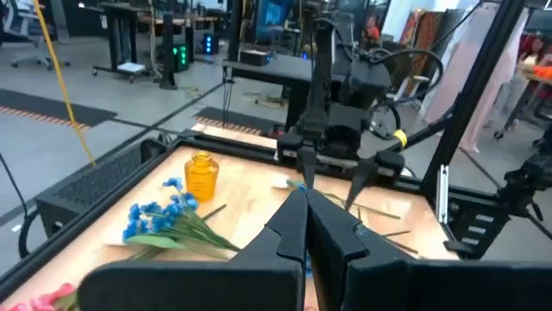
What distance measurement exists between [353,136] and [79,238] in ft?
1.592

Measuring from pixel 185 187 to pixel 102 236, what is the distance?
0.197 metres

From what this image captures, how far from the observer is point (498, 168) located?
335.3cm

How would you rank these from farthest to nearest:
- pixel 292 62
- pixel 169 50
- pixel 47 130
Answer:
pixel 169 50
pixel 47 130
pixel 292 62

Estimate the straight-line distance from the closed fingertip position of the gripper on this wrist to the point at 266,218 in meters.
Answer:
0.503

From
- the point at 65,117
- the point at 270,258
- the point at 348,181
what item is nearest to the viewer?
the point at 270,258

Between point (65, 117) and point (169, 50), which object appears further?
point (169, 50)

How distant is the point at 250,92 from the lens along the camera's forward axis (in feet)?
14.502

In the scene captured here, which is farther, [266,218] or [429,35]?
[429,35]

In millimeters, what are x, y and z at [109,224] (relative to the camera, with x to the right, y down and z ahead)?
(-312, 122, 513)

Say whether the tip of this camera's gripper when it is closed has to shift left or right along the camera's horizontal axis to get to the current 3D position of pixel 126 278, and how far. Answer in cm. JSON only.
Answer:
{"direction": "left", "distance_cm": 2.9}

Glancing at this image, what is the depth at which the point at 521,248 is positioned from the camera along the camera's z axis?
2059 millimetres

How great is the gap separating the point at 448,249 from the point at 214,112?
3207 mm

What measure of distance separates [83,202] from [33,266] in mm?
616

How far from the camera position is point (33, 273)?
403 mm

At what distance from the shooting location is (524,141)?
4.488m

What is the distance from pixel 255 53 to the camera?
4.411 feet

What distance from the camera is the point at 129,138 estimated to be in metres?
2.578

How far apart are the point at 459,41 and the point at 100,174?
186.09 inches

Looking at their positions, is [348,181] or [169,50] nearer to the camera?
[348,181]

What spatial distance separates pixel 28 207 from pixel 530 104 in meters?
6.228

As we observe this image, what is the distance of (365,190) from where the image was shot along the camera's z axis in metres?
0.764

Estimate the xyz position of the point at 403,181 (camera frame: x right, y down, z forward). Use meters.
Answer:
(0.369, 0.070, 0.824)

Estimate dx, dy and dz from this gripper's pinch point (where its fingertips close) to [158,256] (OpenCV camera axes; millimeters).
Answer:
(-213, 146, 359)

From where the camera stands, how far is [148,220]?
49.0 cm

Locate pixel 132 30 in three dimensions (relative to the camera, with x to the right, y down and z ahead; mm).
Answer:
(-2121, -1853, 4025)

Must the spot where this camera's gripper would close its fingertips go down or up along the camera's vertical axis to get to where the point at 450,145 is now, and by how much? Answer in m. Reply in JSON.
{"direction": "up", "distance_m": 0.052}
